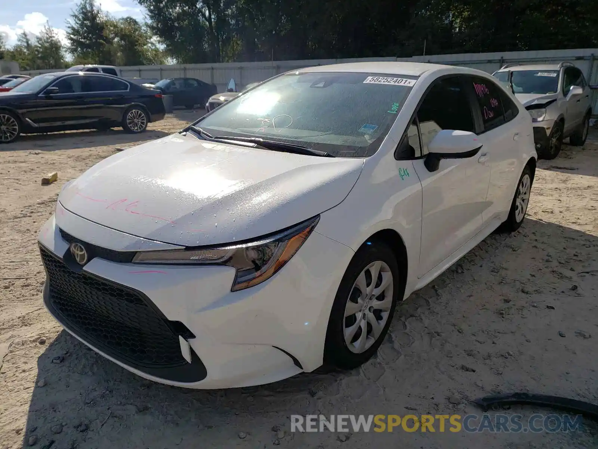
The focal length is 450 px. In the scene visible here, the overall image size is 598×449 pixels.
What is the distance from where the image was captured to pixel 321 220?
2121mm

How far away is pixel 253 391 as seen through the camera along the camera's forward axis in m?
2.41

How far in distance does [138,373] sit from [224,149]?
56.2 inches

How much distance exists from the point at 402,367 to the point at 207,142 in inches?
75.1

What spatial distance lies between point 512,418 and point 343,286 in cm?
108

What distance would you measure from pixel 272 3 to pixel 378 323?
30.0m

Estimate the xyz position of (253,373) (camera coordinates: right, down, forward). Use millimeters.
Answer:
(-204, 672, 2047)

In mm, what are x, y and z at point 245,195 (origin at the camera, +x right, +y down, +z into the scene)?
(-257, -140, 2180)

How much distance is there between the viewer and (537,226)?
4.99 m

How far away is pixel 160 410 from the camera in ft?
7.43

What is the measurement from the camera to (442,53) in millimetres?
23328

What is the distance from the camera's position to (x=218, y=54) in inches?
1524

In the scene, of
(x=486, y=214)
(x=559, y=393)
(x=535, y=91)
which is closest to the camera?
(x=559, y=393)

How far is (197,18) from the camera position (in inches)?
1484

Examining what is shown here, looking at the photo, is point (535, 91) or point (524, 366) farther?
point (535, 91)

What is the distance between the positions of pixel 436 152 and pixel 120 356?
2.09 metres

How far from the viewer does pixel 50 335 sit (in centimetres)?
285

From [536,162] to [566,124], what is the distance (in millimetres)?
4774

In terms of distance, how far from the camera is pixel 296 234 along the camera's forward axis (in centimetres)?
203

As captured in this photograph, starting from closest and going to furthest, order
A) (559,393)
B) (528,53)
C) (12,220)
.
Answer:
(559,393), (12,220), (528,53)

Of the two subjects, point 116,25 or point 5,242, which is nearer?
point 5,242

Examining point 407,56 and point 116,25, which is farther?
point 116,25

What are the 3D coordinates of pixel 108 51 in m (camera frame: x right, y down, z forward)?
(-19.95, -18.07, 47.28)
